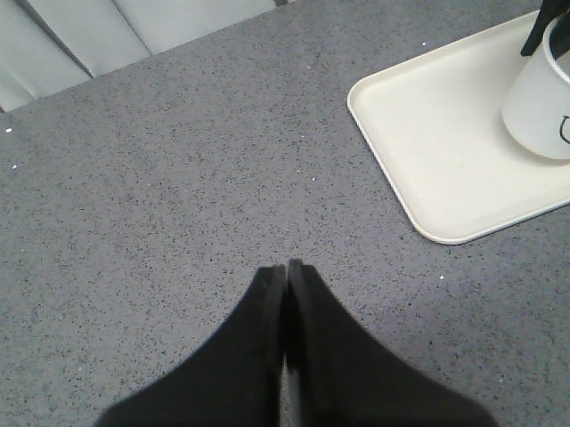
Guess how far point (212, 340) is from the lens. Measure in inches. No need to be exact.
3
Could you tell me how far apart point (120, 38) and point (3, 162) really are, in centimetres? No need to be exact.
23
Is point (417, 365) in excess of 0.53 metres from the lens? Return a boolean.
false
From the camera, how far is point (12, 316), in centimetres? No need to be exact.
45
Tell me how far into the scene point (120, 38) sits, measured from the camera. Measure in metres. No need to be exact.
0.60
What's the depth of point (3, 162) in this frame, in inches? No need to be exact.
23
